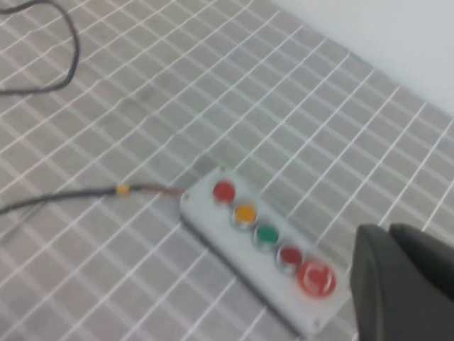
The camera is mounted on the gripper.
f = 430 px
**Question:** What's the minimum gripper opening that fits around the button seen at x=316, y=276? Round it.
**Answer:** Something like 4 centimeters.

